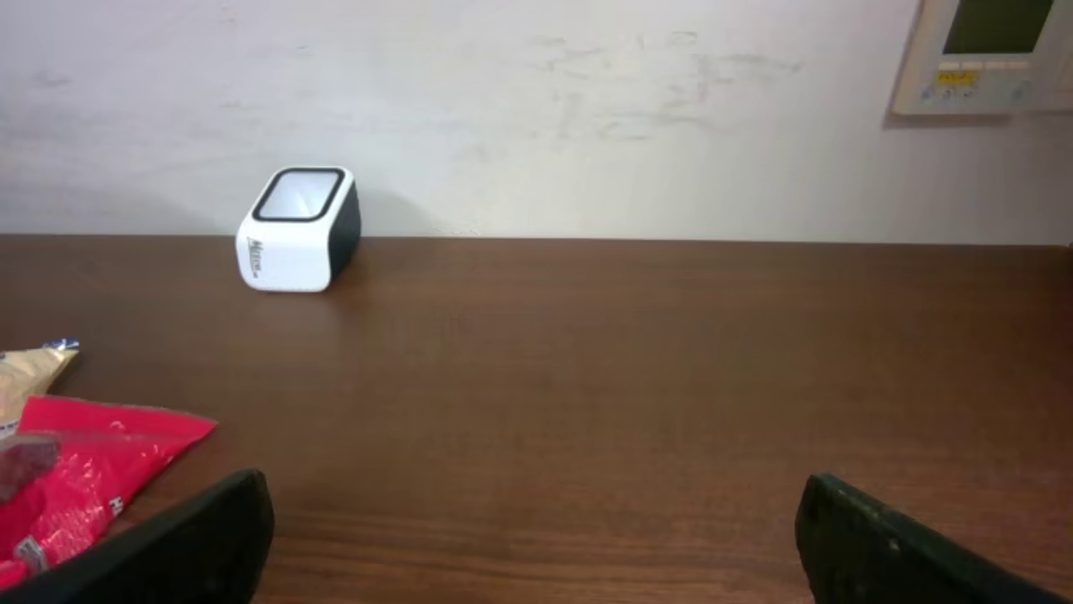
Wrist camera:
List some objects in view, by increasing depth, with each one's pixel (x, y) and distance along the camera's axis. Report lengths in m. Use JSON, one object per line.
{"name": "red plastic bag", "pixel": [104, 455], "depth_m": 0.299}
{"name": "white black cube device", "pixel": [302, 230], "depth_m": 0.500}
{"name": "white wall control panel", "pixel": [963, 56], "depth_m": 0.521}

